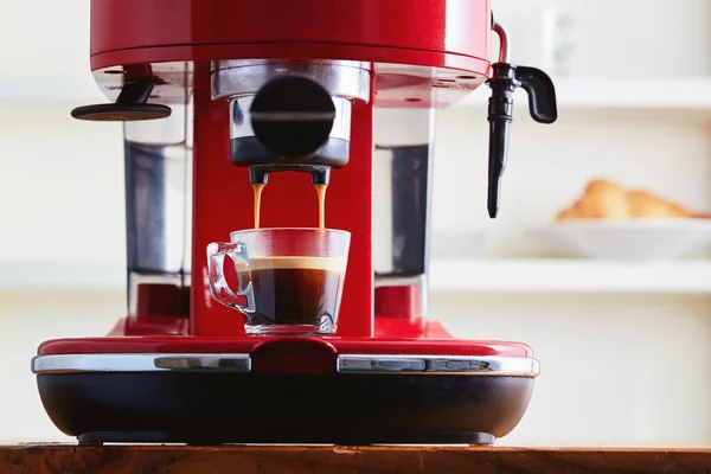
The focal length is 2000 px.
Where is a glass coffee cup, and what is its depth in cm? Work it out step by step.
Location: (282, 279)
Opposite edges: (209, 274), (343, 281)
Size in the image = √((343 − 209)² + (281 − 274)²) = 134 px
True size ≈ 7.5 cm
Depth = focal length × true size / size in the image = 2000 × 7.5 / 134 = 111.9 cm
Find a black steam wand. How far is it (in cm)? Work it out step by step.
Location: (504, 108)
Opposite edges: (492, 217), (504, 27)
Size in the image = √((504 − 492)² + (217 − 27)²) = 190 px
True size ≈ 11.1 cm
Depth = focal length × true size / size in the image = 2000 × 11.1 / 190 = 116.8 cm
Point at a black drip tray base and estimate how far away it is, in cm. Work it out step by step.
Location: (286, 407)
Opposite edges: (44, 407), (524, 410)
Size in the image = √((524 − 44)² + (410 − 407)²) = 480 px
True size ≈ 25.7 cm
Depth = focal length × true size / size in the image = 2000 × 25.7 / 480 = 107.1 cm
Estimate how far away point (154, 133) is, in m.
1.268
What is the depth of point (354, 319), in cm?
115.6
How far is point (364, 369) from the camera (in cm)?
106.2
